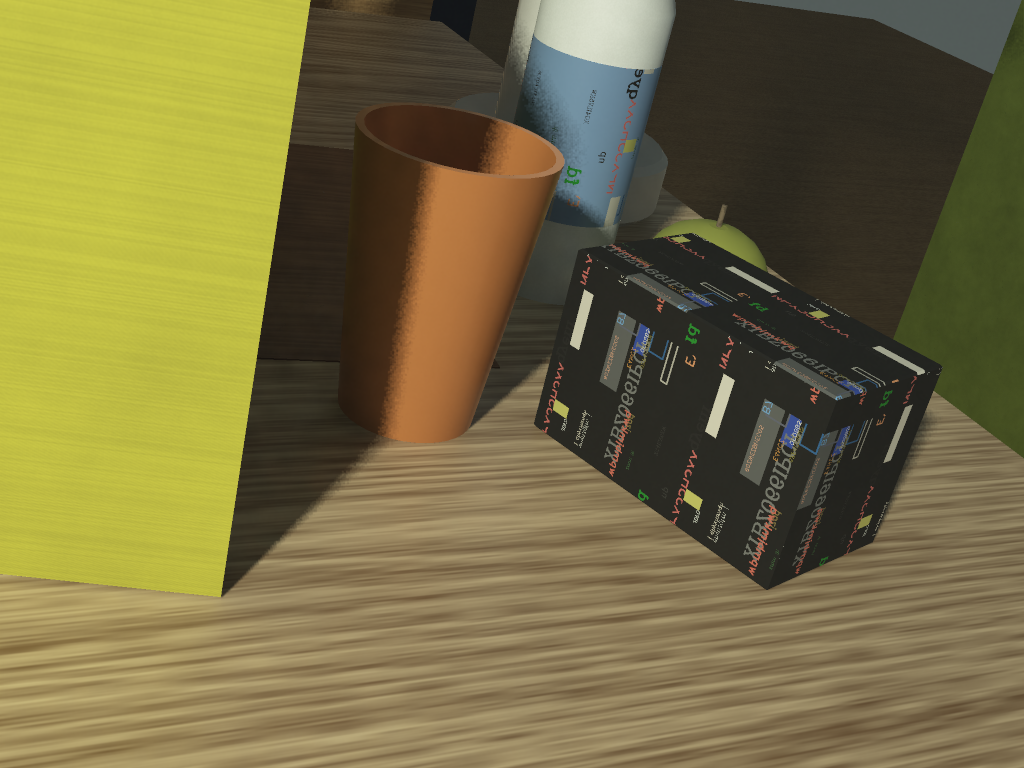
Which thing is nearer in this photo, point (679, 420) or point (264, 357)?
point (679, 420)

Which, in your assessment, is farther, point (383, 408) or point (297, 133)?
point (297, 133)

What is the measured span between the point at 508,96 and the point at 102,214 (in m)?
0.45

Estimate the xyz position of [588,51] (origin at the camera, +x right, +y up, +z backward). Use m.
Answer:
(0.033, 0.144, -0.593)

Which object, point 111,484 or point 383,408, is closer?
point 111,484

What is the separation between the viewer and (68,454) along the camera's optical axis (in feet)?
1.21

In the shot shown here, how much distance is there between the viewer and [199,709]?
356 mm

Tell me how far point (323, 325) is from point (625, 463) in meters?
0.15

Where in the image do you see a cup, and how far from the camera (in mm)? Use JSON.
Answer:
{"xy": [434, 261], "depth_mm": 462}

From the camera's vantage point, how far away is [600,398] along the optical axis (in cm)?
50.5

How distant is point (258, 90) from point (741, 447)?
0.696 feet

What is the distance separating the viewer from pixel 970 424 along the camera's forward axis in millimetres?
628

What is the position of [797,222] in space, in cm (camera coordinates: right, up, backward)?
(69.8, 39.5, -335.7)

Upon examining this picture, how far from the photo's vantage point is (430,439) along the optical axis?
0.50 meters

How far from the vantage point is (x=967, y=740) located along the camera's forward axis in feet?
1.36

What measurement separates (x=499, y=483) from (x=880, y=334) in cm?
14.6

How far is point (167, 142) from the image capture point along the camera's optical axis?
0.33m

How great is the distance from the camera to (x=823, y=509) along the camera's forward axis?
465mm
